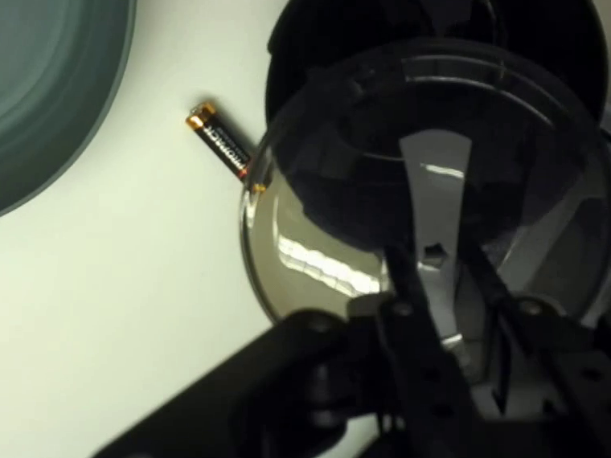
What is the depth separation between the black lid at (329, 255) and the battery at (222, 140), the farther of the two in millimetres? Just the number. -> 88
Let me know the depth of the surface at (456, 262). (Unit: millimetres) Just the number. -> 162
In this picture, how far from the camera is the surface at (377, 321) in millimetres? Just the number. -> 125
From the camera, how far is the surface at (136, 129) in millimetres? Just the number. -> 279
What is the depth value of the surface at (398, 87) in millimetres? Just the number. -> 169
